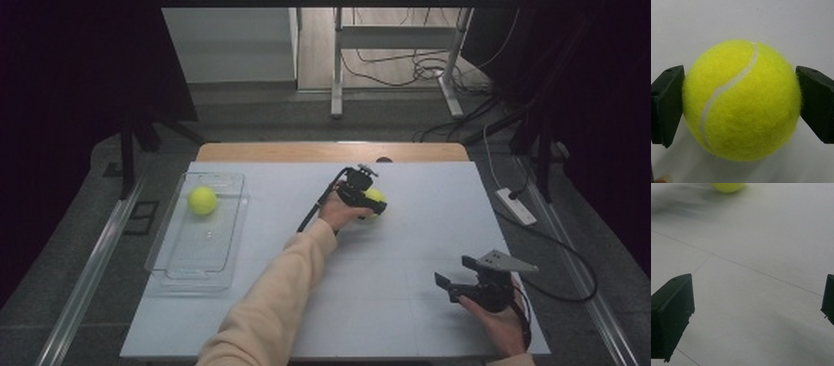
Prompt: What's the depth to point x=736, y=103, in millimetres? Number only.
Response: 75

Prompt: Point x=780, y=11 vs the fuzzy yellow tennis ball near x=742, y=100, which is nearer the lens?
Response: fuzzy yellow tennis ball near x=742, y=100

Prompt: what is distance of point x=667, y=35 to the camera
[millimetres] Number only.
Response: 139

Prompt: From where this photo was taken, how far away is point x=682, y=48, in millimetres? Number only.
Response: 138

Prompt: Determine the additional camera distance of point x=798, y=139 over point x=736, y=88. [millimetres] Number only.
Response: 56

